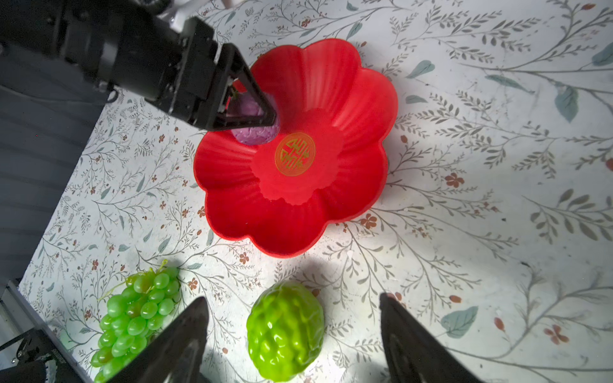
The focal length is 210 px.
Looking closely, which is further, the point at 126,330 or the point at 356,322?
the point at 126,330

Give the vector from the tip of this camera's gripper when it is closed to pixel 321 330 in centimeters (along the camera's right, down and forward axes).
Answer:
(2.5, 7.4, 10.4)

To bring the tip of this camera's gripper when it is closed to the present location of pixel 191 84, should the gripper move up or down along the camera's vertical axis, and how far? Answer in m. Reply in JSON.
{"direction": "up", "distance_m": 0.118}

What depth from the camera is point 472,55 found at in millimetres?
239

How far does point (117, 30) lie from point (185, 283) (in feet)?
0.927

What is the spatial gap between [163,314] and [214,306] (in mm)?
69

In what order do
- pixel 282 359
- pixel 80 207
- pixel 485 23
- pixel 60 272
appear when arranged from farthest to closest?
1. pixel 80 207
2. pixel 60 272
3. pixel 485 23
4. pixel 282 359

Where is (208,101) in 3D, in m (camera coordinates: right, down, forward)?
(-0.067, -0.062, 0.166)

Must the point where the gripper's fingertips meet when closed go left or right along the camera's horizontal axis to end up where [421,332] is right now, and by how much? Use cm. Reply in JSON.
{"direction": "right", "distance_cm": 4.2}

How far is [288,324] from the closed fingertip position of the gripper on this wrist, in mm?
98

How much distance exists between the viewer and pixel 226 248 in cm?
29.5

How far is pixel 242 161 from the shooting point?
31.5 centimetres

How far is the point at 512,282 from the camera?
0.177 m

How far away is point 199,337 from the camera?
0.277ft

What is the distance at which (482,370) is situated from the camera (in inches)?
6.70

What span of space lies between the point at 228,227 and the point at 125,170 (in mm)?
341

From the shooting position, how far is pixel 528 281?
0.571 feet

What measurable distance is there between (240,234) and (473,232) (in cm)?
22.9

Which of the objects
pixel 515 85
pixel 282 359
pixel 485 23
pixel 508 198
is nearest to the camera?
pixel 282 359

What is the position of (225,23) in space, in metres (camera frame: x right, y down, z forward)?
(-0.146, -0.319, 0.446)

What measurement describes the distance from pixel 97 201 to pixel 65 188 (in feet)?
0.510

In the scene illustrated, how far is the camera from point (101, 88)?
15.0 cm

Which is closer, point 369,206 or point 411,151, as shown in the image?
point 369,206

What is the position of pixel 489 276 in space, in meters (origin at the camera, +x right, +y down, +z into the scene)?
(0.166, 0.072, 0.184)

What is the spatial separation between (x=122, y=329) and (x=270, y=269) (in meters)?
0.189

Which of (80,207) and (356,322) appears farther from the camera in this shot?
(80,207)

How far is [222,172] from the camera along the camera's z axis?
301 millimetres
